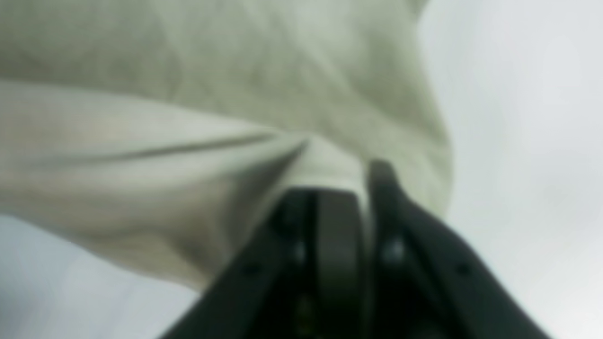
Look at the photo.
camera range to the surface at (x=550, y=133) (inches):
9.1
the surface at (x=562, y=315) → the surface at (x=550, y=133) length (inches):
3.4
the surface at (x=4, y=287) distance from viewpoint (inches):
9.8
